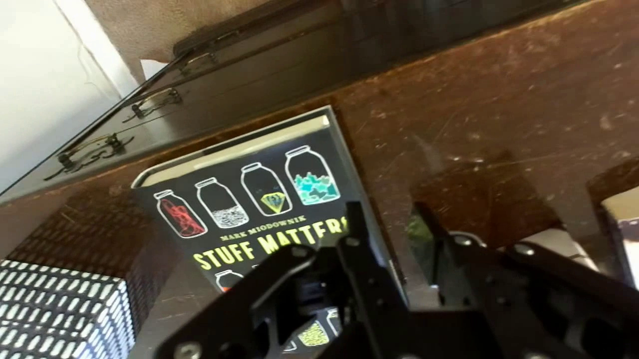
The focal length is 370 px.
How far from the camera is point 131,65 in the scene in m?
1.07

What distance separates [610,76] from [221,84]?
381 mm

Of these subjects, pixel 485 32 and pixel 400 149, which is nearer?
pixel 485 32

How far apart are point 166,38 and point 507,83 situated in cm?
102.1

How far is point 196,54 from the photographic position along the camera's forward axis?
81.1 cm

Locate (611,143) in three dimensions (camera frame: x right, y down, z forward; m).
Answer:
(0.189, -0.026, 0.239)

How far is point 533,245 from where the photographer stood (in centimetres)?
12.2

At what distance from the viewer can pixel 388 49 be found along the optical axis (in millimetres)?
263

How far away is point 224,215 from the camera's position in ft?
0.85

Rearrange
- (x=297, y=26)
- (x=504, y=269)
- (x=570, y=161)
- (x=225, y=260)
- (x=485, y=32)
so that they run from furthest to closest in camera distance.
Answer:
(x=297, y=26), (x=225, y=260), (x=570, y=161), (x=485, y=32), (x=504, y=269)

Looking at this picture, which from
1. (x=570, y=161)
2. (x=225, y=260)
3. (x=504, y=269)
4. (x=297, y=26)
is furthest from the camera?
(x=297, y=26)

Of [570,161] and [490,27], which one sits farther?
[570,161]

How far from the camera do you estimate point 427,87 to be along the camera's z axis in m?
0.23

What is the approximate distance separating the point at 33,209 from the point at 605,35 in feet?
1.38

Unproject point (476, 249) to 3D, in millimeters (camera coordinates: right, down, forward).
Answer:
(52, 23, 124)

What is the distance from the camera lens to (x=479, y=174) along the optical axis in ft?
0.85

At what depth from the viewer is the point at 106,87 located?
1.00m

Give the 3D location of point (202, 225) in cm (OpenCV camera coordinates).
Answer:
(-8.7, 3.1, 26.7)

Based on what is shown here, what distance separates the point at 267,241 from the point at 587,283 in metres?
0.20

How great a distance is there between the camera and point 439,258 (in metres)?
0.14

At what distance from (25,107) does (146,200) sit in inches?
28.03

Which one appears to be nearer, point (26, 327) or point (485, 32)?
point (485, 32)

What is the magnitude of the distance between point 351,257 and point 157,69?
3.679 feet
